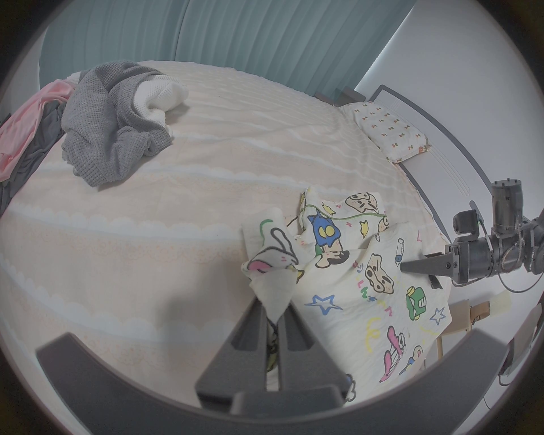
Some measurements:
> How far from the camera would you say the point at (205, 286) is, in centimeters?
Approximately 9.8 centimeters
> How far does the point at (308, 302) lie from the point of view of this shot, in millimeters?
Approximately 93 millimeters
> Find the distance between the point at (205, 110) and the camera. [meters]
Approximately 0.234 meters
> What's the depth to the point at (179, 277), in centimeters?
Approximately 9.3 centimeters
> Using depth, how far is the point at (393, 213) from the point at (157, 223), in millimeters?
Approximately 447 millimeters
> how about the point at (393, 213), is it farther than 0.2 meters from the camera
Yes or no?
Yes
